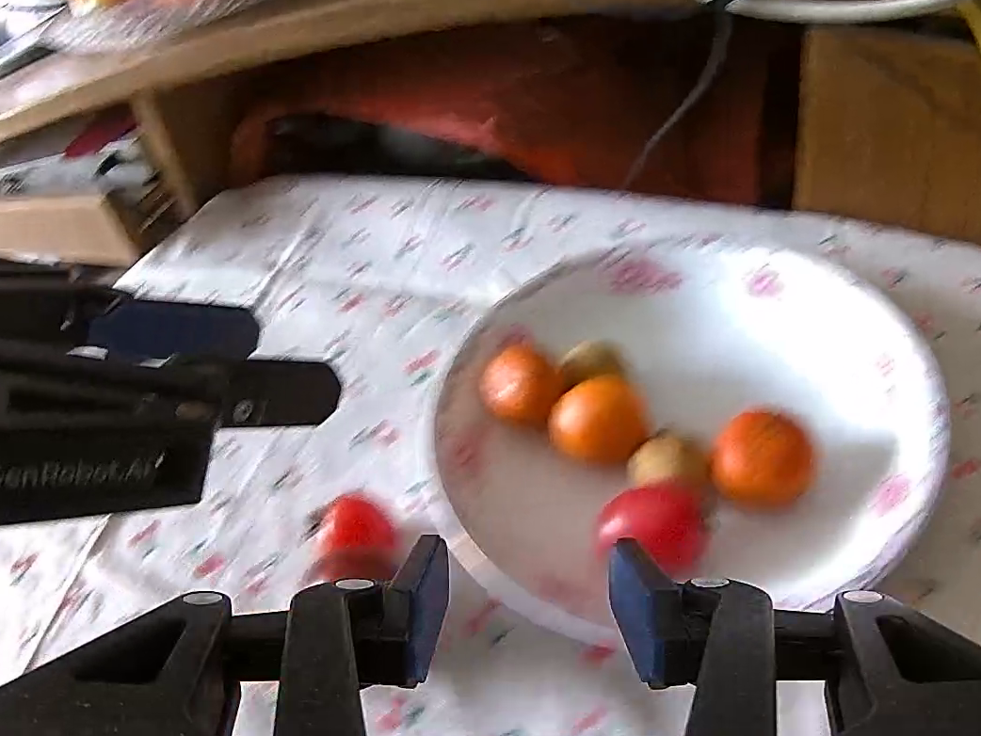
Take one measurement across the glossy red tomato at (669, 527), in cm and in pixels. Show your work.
True size: about 3.4 cm
Edge pixels: (603, 507), (707, 539)
Size in pixels = sqrt((707 - 603)^2 + (539 - 507)^2) = 109 px
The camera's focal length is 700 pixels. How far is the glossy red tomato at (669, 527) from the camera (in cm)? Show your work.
Depth = focal length * true size / size in pixels = 700 * 3.4 / 109 = 21.8 cm
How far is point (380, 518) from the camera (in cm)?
23.8
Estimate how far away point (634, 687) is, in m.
0.20
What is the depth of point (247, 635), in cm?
8.3
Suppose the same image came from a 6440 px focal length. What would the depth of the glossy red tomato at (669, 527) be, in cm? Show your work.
Depth = focal length * true size / size in pixels = 6440 * 3.4 / 109 = 200.9 cm
